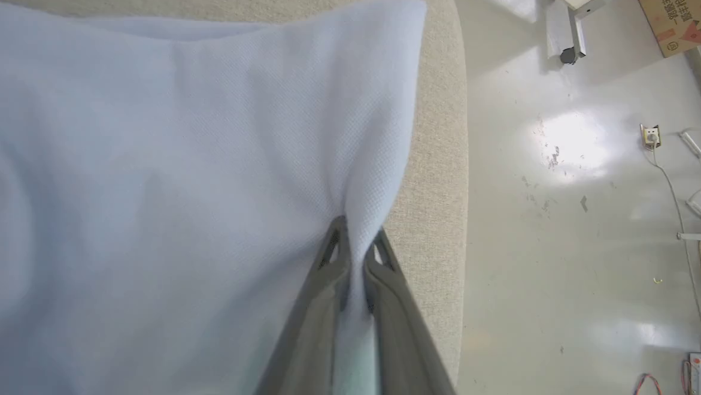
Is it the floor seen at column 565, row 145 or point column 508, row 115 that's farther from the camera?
The floor seen at column 565, row 145.
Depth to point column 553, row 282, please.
37.4 inches.
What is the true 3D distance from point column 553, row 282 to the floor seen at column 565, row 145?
19.8 inches.
